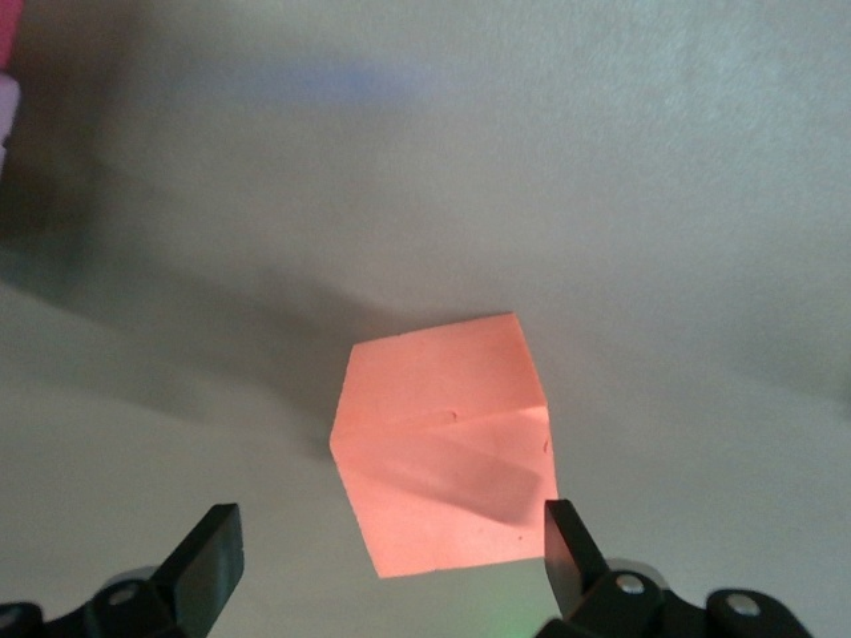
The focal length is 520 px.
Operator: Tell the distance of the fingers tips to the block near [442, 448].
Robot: roughly 3.6 cm
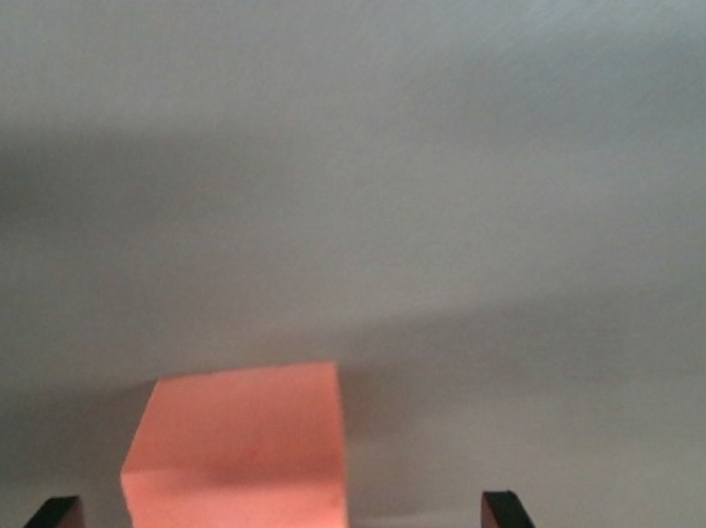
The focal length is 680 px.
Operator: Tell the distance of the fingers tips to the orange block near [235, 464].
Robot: roughly 2.7 cm
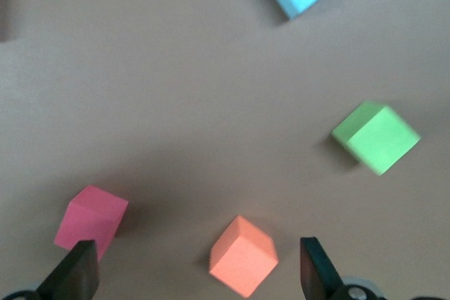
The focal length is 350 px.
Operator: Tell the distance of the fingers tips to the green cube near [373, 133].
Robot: roughly 29.7 cm
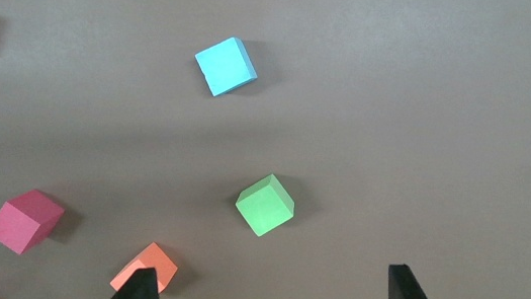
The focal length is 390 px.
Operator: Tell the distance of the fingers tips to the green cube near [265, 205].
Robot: roughly 39.7 cm
